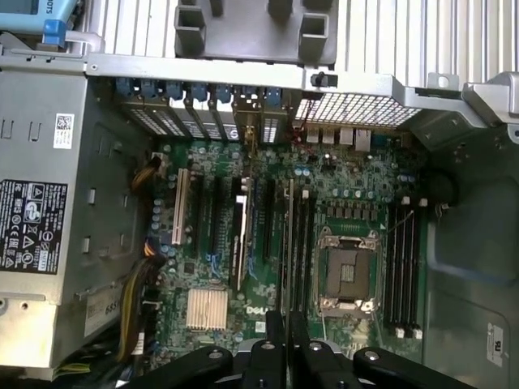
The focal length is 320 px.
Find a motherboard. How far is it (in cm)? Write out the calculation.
Position in the image: (310, 227)
Endpoints: (160, 250), (425, 245)
Size in pixels = sqrt((425 - 160)^2 + (250 - 245)^2) = 265 px
Physical size: about 30.6 cm
Distance from the camera = focal length * physical size / size in pixels = 320 * 30.6 / 265 = 37.0 cm
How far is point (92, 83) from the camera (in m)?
0.24
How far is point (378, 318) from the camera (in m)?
0.36
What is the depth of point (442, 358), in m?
0.33
